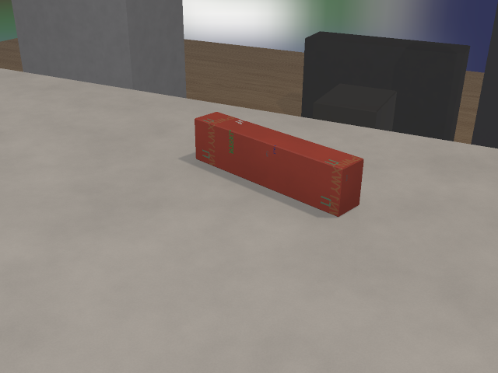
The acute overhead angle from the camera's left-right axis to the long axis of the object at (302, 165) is 44 deg.
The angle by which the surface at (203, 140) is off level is 90 deg.
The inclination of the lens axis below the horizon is 26 deg.
